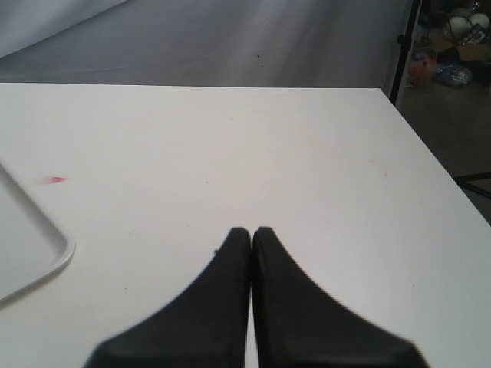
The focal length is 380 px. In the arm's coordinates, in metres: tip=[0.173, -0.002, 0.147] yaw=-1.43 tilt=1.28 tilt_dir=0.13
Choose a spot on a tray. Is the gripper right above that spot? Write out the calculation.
Tray: at (34, 248)
Spot straight below the gripper: below the image
Gap right in the image ≈ -0.199 m
Gap up in the image ≈ 0.179 m
Image right, in the arm's axes = (cos(yaw), sin(yaw)) = (cos(-1.43), sin(-1.43)) = (0.140, -0.990)
Image up, in the arm's axes = (-sin(yaw), cos(yaw)) = (0.990, 0.140)
Move = gap right × image right + gap up × image up = -0.199 × (0.140, -0.990) + 0.179 × (0.990, 0.140) = (0.149, 0.222) m
New position = tip + move = (0.173, -0.002) + (0.149, 0.222) = (0.322, 0.220) m
Distance to move = √(0.149² + 0.222²) = 0.267 m
Lined up (within 0.02 m)? 0.267 ≥ 0.02, so no
